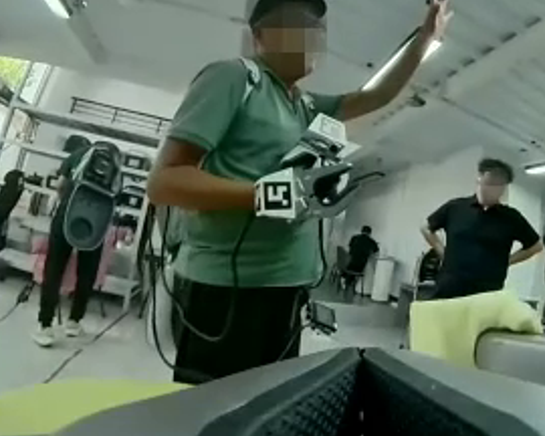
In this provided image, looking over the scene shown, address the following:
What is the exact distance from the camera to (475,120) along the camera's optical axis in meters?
3.167

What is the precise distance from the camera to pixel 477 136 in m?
3.557

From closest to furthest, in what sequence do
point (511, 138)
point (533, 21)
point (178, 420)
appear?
point (178, 420) < point (533, 21) < point (511, 138)

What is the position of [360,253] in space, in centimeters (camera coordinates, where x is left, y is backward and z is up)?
(-153.6, -526.3, -64.6)

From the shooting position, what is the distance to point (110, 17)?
296.8 centimetres

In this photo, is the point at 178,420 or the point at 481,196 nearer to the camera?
the point at 178,420

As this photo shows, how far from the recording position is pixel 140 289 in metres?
3.687

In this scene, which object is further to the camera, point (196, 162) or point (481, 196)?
point (481, 196)

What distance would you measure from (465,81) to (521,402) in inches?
129.83

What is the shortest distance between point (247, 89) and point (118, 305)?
134.94 inches

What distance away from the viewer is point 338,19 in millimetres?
2348

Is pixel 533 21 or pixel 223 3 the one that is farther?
pixel 223 3

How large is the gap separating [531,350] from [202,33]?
3594 millimetres

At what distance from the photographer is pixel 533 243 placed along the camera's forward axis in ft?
5.449

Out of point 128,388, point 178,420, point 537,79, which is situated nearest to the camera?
point 178,420

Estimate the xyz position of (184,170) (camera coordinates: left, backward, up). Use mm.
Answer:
(191, -670, 100)

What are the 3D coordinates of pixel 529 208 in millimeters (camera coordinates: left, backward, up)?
(-4065, -3761, 107)

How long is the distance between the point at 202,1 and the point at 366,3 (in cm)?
146.7

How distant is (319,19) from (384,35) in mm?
2140

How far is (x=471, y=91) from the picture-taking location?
8.294 ft

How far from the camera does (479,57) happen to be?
7.107 feet

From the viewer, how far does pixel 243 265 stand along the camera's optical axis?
743mm

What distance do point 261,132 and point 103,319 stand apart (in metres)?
2.995
